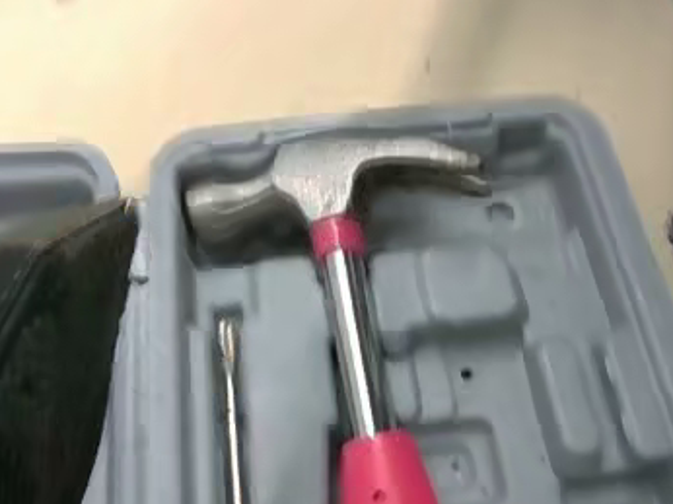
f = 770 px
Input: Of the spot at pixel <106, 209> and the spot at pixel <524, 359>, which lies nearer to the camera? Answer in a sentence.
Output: Of the spot at pixel <106, 209> and the spot at pixel <524, 359>, the shallower in depth is the spot at pixel <106, 209>.
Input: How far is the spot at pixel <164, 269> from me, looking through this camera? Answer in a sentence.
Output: Looking through the camera, the spot at pixel <164, 269> is about 0.188 metres away.
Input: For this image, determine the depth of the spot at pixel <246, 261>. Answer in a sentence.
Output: The depth of the spot at pixel <246, 261> is 0.201 metres.
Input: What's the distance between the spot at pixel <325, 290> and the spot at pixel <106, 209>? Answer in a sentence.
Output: Taking depth into account, the spot at pixel <325, 290> and the spot at pixel <106, 209> are 0.094 metres apart.
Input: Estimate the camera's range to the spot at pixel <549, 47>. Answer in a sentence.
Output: The estimated depth of the spot at pixel <549, 47> from the camera is 0.252 metres.
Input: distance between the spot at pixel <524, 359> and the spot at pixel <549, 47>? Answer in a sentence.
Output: The 3D distance between the spot at pixel <524, 359> and the spot at pixel <549, 47> comes to 0.120 metres.
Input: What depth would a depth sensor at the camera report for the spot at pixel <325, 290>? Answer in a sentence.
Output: By my estimate, the spot at pixel <325, 290> is 0.185 metres from the camera.
